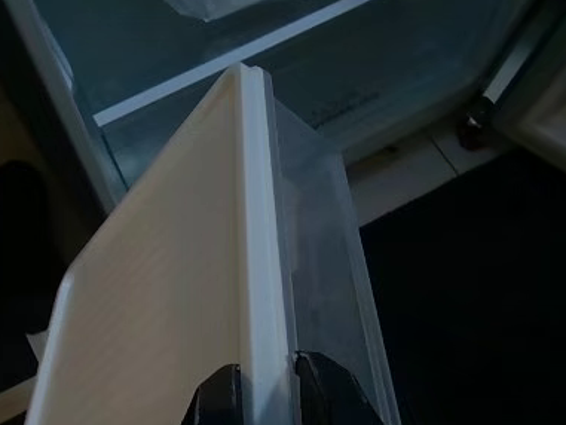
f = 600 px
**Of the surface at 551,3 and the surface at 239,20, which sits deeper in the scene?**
The surface at 551,3

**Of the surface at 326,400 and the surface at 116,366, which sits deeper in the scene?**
The surface at 116,366

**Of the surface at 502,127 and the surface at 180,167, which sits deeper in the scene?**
The surface at 502,127

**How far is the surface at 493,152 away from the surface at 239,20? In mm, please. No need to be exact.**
435 mm

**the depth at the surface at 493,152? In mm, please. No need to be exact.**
791 mm

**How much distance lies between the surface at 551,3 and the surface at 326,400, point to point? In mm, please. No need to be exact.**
658 mm

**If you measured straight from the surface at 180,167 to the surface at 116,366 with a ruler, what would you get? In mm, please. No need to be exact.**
78 mm

